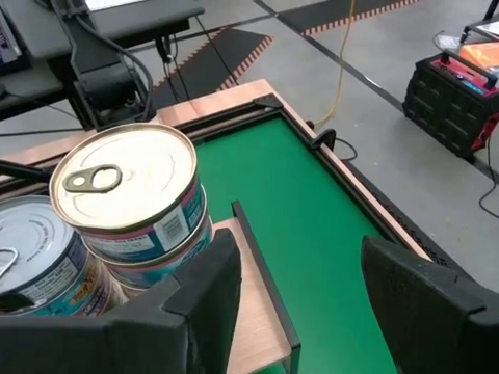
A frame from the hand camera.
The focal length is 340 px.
Edge to edge, how wide is the can at pixel 126,190 (metres)? Answer in a sentence. -> The real width of the can at pixel 126,190 is roughly 0.081 meters.
distance from the can at pixel 126,190 to the dark strip at pixel 349,69 (metres)? Answer in a sentence. -> The estimated distance from the dark strip at pixel 349,69 to the can at pixel 126,190 is 2.836 meters.
